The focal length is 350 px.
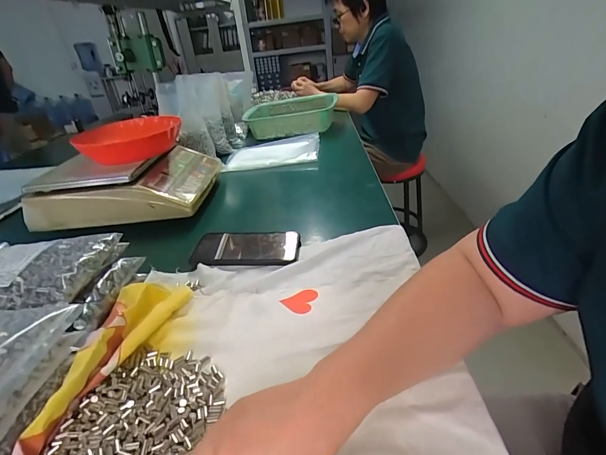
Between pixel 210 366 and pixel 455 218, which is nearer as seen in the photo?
pixel 210 366

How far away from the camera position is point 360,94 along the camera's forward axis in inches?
48.40

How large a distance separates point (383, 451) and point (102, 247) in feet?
1.25

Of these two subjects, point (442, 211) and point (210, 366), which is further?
point (442, 211)

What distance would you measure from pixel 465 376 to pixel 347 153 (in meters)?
1.10

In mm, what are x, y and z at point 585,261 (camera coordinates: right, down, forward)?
(186, 22, 227)

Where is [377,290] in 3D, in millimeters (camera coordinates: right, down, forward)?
(92, 77, 426)

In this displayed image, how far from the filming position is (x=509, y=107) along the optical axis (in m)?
1.58

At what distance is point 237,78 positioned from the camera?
3.740 ft

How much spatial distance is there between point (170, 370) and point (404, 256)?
323mm

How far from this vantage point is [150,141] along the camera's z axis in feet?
2.28

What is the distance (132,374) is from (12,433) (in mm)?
99

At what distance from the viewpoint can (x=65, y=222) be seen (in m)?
0.65

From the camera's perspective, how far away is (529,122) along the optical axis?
165.9cm

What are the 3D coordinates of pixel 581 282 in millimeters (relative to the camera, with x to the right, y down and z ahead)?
(191, 38, 237)

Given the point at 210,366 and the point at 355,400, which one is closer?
the point at 355,400

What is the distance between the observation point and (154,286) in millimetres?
441

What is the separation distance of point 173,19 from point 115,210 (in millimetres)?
1194

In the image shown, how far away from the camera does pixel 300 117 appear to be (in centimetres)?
103.3

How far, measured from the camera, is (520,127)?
1657 mm

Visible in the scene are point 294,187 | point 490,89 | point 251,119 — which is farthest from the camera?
point 490,89

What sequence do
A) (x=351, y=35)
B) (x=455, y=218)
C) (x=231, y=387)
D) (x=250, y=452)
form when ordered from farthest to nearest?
1. (x=455, y=218)
2. (x=351, y=35)
3. (x=231, y=387)
4. (x=250, y=452)

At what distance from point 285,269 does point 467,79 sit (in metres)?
1.39
